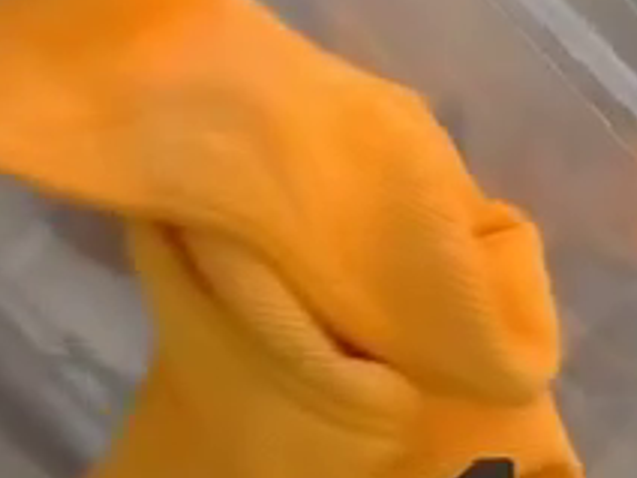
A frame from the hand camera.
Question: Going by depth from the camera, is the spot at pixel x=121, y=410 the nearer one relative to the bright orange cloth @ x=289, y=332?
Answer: No

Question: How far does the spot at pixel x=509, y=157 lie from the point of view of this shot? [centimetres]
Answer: 32.5

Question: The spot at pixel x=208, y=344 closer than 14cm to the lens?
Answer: No

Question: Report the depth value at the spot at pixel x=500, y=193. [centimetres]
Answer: 32.3

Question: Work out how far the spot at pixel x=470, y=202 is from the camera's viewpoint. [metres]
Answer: 0.256

